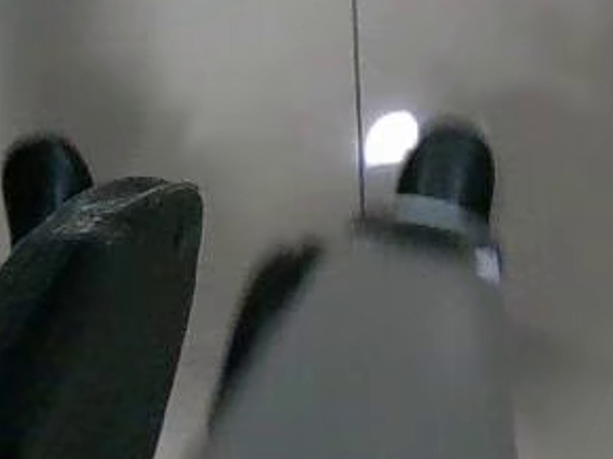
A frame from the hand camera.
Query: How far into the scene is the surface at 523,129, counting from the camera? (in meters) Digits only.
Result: 0.606
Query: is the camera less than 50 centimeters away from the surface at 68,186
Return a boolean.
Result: False
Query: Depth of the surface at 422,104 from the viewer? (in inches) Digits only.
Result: 24.3
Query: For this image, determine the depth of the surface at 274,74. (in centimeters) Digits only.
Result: 63.5
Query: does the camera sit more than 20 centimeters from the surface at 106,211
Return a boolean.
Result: False
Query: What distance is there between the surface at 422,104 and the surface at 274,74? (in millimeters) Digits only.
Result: 112
